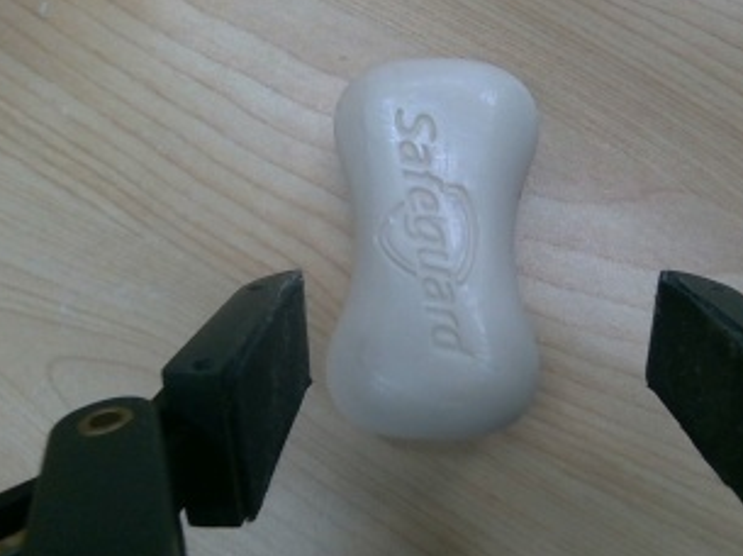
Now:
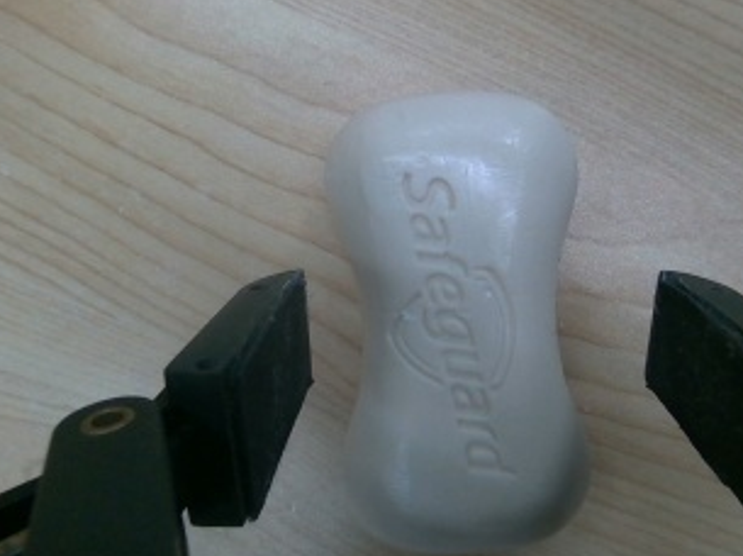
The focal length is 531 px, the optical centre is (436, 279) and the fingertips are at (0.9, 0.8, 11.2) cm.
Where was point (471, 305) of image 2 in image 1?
[443, 215]
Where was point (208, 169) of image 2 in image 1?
[236, 119]
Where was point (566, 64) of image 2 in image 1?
[538, 55]
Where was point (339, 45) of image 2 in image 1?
[354, 28]
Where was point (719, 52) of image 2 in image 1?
[662, 54]
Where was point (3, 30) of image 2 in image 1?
out of view
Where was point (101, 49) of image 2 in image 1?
[158, 19]
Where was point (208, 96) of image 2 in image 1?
[241, 61]
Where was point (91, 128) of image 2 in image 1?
[142, 79]
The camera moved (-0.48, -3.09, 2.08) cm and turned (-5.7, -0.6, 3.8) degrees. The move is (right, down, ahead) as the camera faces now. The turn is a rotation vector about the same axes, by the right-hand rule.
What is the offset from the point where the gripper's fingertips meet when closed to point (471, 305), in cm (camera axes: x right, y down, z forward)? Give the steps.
Same point in image 1: (443, 215)
Lens distortion: small
With the camera's turn undone = (443, 215) rotated by (5.7, 0.6, -3.8) degrees = (443, 160)
Disparity in y = 160 - 305 = -145 px
Pixels from centre = 160 - 279 = -119 px
Depth = (focal length * move down - pixels from centre * move ahead) / disparity = (531 * (-3.09) - (-119) * 2.08) / (-145) = (-1640.79 - (-247.52)) / (-145) = -1393.27 / (-145) = 9.6 cm
Right of the camera = (x - centre x) * depth / focal length = (471 - 436) * 9.6 / 531 = 0.6 cm
Down from the camera = (y - centre y) * depth / focal length = (305 - 279) * 9.6 / 531 = 0.5 cm
From the fingertips = (right, down, depth) - fingertips = (0.6, 0.5, 9.6) - (0.9, 0.8, 11.2) = (-0.3, -0.3, -1.6) cm
Between the fingers? yes
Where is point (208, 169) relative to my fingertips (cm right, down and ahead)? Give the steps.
Same point in image 1: (236, 119)
Lens distortion: small
With the camera's turn undone = (236, 119) rotated by (5.7, 0.6, -3.8) degrees = (223, 74)
Disparity in y = 74 - 169 = -95 px
Pixels from centre = 74 - 279 = -205 px
Depth = (focal length * move down - pixels from centre * move ahead) / disparity = (531 * (-3.09) - (-205) * 2.08) / (-95) = (-1640.79 - (-426.4)) / (-95) = -1214.39 / (-95) = 12.8 cm
Right of the camera = (x - centre x) * depth / focal length = (208 - 436) * 12.8 / 531 = -5.5 cm
Down from the camera = (y - centre y) * depth / focal length = (169 - 279) * 12.8 / 531 = -2.7 cm
From the fingertips = (right, down, depth) - fingertips = (-5.5, -2.7, 12.8) - (0.9, 0.8, 11.2) = (-6.4, -3.5, 1.6) cm
Between the fingers? no
